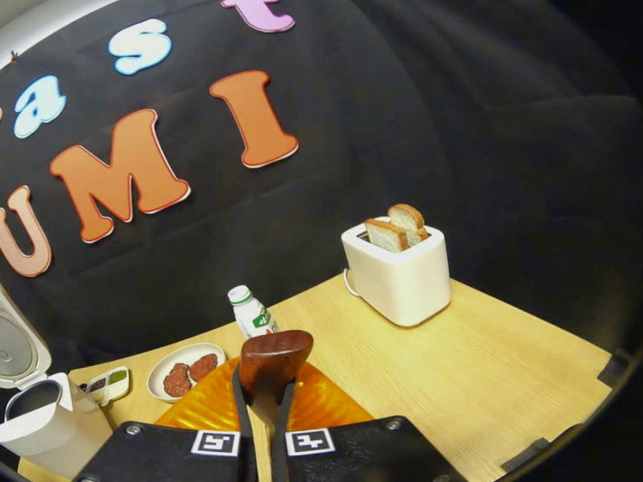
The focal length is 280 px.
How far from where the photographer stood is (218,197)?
62.6cm

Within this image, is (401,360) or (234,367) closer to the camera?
(234,367)

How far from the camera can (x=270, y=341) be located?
109 mm

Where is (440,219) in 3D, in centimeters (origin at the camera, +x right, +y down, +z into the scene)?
(39.0, -7.4, 83.4)

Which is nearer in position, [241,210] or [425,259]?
[425,259]

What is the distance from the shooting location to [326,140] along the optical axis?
2.195 ft

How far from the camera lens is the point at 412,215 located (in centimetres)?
42.3

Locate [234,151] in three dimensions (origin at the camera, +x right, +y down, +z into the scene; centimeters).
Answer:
(-20.3, -24.6, 60.7)

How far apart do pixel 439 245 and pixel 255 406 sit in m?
0.366

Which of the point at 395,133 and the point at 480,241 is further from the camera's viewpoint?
the point at 480,241

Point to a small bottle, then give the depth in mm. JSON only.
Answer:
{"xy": [250, 313], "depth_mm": 401}

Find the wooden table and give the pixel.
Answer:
(480,374)

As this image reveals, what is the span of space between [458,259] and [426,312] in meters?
0.532

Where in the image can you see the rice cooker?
[46,430]

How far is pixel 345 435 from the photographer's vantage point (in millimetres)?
68

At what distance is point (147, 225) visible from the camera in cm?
58.5

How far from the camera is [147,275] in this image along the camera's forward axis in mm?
619

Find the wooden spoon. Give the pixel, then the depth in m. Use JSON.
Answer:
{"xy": [272, 355], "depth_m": 0.101}

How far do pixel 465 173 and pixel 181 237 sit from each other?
83.4cm

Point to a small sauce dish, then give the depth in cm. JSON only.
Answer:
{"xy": [107, 385], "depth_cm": 45.1}

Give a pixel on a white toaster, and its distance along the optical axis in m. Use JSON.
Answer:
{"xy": [399, 275], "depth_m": 0.400}

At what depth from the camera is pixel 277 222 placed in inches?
27.11

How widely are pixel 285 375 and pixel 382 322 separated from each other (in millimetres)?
416
